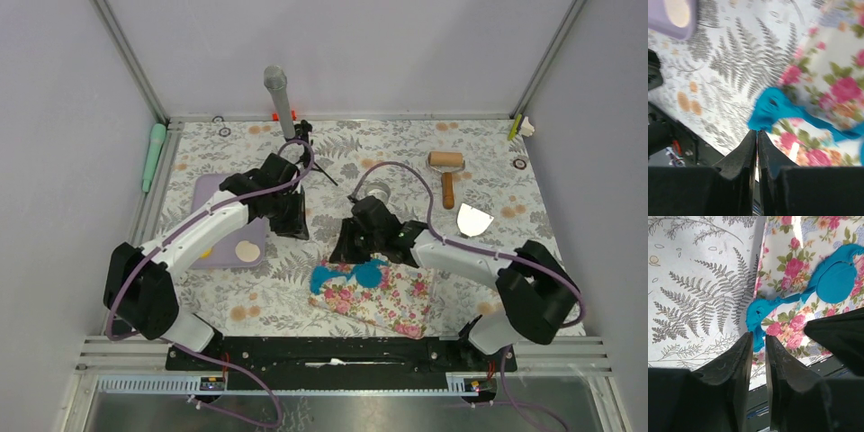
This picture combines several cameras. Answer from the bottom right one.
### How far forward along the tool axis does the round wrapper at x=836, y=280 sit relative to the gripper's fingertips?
14.8 cm.

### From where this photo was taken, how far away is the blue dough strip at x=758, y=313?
Around 26.5 cm.

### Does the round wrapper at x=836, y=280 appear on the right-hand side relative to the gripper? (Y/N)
Y

